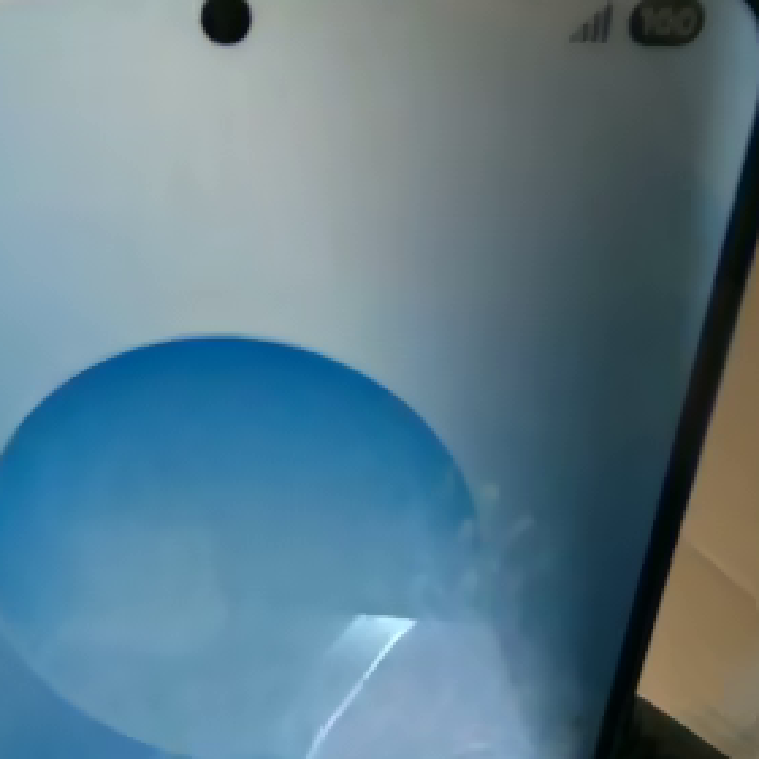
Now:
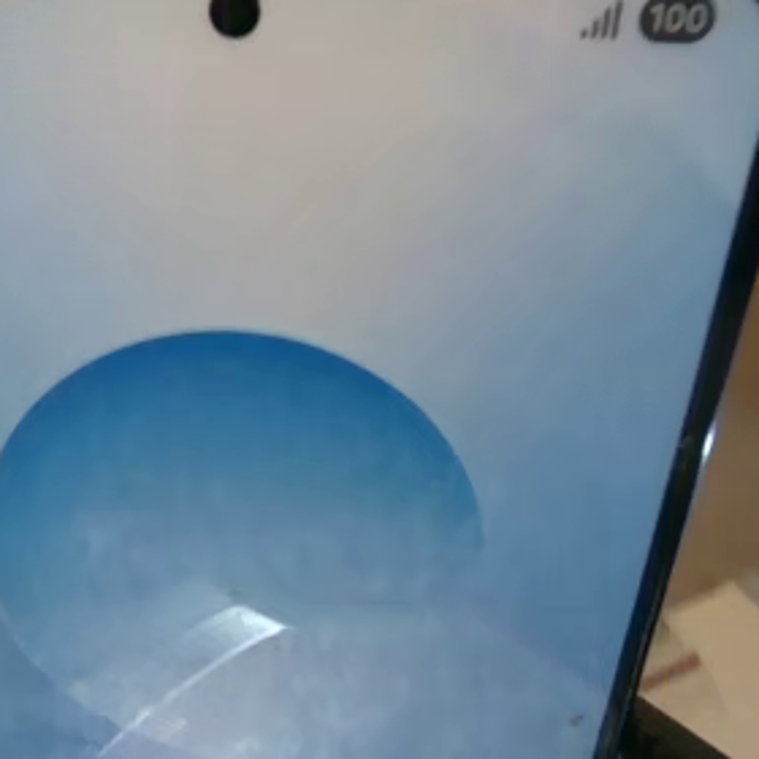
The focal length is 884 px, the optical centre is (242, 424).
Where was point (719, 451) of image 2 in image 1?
out of view
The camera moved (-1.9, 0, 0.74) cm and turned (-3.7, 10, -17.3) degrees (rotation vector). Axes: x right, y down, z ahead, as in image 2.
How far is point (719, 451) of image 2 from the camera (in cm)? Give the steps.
Match in image 1: out of view, so can't triangulate
Depth ≈ 90.7 cm
